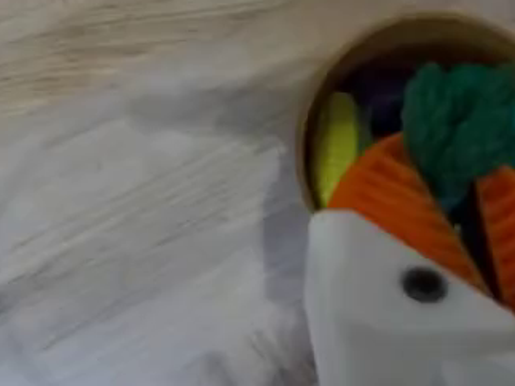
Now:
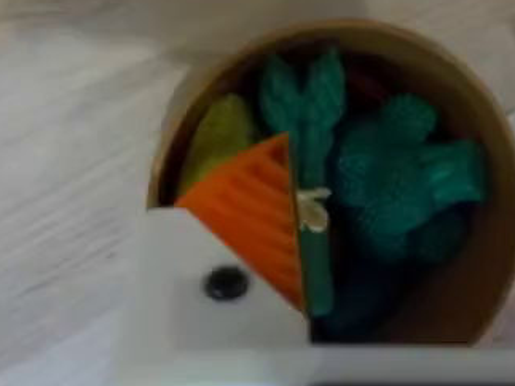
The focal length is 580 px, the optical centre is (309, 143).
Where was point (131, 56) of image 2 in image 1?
[244, 69]
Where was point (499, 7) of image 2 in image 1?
out of view
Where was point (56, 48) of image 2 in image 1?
[191, 63]
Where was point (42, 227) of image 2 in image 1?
[174, 195]
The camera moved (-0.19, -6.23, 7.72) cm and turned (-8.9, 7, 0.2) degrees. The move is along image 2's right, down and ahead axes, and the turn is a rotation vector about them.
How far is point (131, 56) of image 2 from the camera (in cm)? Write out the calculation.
In image 1: (244, 69)
Lens distortion: small
With the camera's turn undone = (244, 69) rotated by (8.9, -7, -0.2) degrees = (167, -28)
Shift in y = -28 - 56 = -84 px
Pixels from centre = -28 - 143 = -171 px
Depth = (focal length * move down - pixels from centre * move ahead) / shift = (580 * (-6.23) - (-171) * 7.72) / (-84) = (-3613.4 - (-1320.12)) / (-84) = -2293.28 / (-84) = 27.3 cm
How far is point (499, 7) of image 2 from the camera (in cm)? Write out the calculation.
In image 1: out of view, so can't triangulate
Depth: about 31.5 cm
